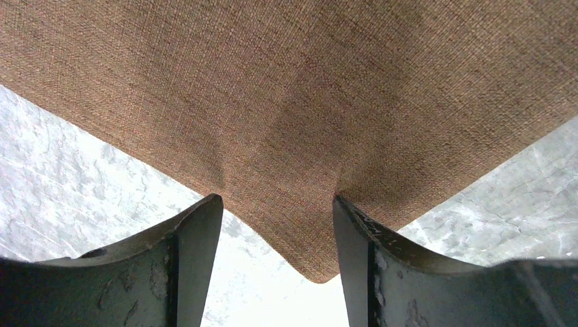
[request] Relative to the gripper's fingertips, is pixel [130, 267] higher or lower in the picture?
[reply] Lower.
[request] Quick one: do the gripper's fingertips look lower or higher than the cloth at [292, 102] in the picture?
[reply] Lower.
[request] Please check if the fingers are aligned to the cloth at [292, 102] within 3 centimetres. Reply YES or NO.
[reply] NO.
